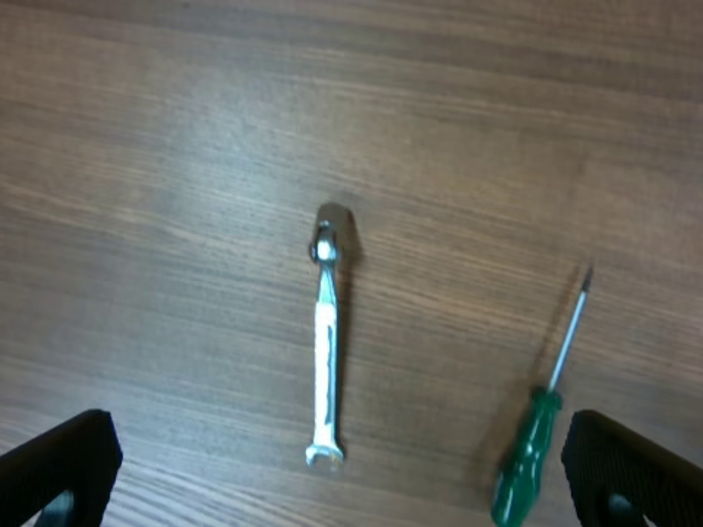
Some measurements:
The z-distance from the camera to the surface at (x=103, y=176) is 25.6 cm.
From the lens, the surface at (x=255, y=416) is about 25.7 cm away.
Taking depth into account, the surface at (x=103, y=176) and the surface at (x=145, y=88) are 5.3 cm apart.
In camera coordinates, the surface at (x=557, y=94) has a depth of 23.7 cm.
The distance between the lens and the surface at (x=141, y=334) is 25.9 cm.
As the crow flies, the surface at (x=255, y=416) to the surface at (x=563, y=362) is 16.3 cm.
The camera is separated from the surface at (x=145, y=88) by 25.2 cm.
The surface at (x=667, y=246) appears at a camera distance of 23.7 cm.
